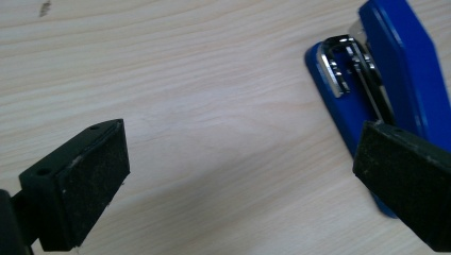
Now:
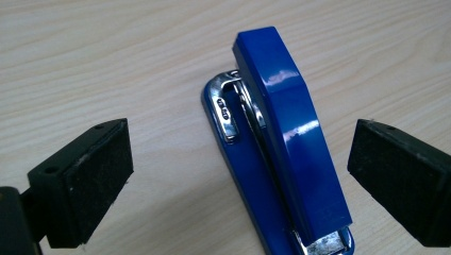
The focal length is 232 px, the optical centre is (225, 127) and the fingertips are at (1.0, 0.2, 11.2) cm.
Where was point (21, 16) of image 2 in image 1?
out of view
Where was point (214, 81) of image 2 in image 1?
[323, 44]
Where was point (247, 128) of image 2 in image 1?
[358, 86]
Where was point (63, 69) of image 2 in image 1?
[183, 26]
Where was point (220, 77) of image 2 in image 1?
[329, 40]
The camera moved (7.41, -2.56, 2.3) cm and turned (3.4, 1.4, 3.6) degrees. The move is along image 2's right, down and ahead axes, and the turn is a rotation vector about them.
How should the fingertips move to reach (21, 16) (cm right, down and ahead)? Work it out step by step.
In image 1: out of view, so can't triangulate
Depth by eye ≈ 17.7 cm
Right of the camera ≈ -15.7 cm
Down from the camera ≈ -8.6 cm
From the fingertips = (right, down, depth) − fingertips = (-15.7, -8.6, 17.7) − (1.0, 0.2, 11.2) = (-16.7, -8.8, 6.5) cm
Between the fingers? no
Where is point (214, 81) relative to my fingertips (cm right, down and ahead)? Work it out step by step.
In image 1: (323, 44)
Lens distortion: small
Corrected for the turn = (323, 44) rotated by (-3.4, -1.4, -3.6) degrees = (310, 54)
Disparity in x = 310 − 214 = 96 px
Pixels from centre = 310 − 225 = 85 px
Depth = (focal length × move right − pixels from centre × move ahead) / disparity = (232 × 7.41 − 85 × 2.3) / 96 = (1719.12 − 195.5) / 96 = 1523.62 / 96 = 15.9 cm
Right of the camera = (x − centre x) × depth / focal length = (214 − 225) × 15.9 / 232 = -0.8 cm
Down from the camera = (y − centre y) × depth / focal length = (81 − 127) × 15.9 / 232 = -3.2 cm
From the fingertips = (right, down, depth) − fingertips = (-0.8, -3.2, 15.9) − (1.0, 0.2, 11.2) = (-1.8, -3.4, 4.7) cm
Between the fingers? no
